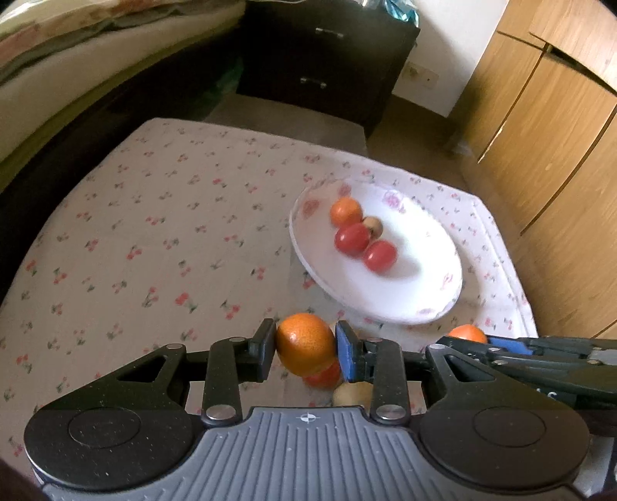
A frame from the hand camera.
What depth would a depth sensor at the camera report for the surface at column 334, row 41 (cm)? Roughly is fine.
75

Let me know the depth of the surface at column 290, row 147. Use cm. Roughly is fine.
38

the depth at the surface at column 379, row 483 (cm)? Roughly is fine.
4

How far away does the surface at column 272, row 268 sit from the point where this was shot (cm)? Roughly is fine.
26

